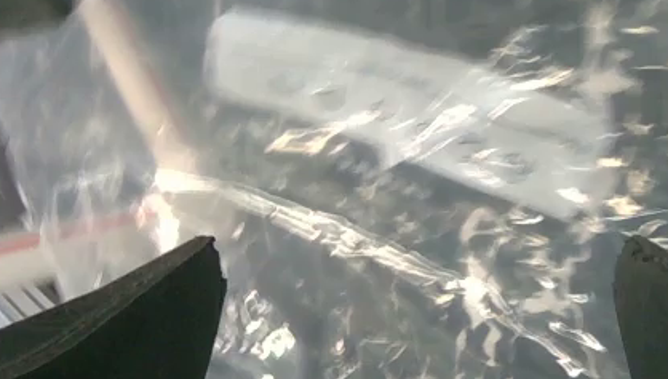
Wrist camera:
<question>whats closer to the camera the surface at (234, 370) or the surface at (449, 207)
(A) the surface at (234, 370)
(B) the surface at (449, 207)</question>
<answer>(B) the surface at (449, 207)</answer>
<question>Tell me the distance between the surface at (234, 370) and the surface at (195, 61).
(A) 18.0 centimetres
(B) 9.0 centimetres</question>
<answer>(A) 18.0 centimetres</answer>
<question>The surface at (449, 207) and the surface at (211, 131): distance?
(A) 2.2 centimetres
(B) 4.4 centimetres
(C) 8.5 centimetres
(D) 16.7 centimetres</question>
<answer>(D) 16.7 centimetres</answer>
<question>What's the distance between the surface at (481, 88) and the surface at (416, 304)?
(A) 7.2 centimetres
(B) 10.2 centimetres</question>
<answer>(B) 10.2 centimetres</answer>
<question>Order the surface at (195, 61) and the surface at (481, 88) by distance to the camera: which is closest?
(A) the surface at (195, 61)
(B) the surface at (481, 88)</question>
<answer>(B) the surface at (481, 88)</answer>
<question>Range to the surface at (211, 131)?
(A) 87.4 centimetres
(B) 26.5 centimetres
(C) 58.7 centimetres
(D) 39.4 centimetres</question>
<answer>(D) 39.4 centimetres</answer>
